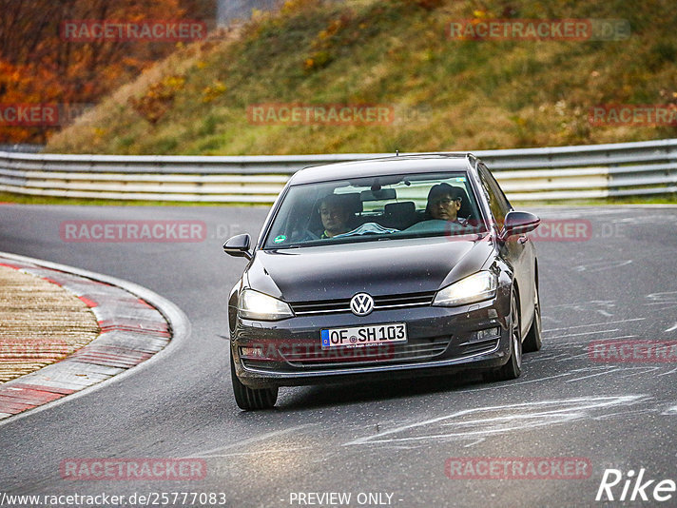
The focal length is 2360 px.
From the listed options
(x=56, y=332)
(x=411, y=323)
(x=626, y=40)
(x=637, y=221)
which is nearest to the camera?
(x=411, y=323)

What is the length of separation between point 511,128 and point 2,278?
115 feet

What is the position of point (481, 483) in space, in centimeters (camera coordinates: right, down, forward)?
(67, 107, 1104)

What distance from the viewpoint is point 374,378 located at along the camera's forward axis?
49.0ft

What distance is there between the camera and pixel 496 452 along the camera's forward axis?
12.0m

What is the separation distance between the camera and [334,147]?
233ft

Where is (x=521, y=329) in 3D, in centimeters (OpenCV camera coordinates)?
(128, 53, 1648)

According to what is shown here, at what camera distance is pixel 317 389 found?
56.5 feet

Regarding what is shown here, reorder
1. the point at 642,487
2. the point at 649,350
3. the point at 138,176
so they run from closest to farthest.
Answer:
1. the point at 642,487
2. the point at 649,350
3. the point at 138,176

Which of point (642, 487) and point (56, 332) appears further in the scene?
point (56, 332)

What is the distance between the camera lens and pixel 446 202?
17.3 metres

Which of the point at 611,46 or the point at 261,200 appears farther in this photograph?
the point at 611,46

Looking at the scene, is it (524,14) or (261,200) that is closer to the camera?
(261,200)

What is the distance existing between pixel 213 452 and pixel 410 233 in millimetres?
3983

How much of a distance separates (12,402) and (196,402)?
1.76 metres

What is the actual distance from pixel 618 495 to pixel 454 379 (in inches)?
248

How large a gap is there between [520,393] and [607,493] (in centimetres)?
463

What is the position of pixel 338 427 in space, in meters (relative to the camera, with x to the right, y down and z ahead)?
(0.00, 1.02, 13.95)

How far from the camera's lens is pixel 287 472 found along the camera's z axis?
1190 centimetres

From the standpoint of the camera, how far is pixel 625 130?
5902 centimetres

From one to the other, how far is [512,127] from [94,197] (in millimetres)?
11659

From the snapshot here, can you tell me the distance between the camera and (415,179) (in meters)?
17.8

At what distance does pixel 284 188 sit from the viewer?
18688mm
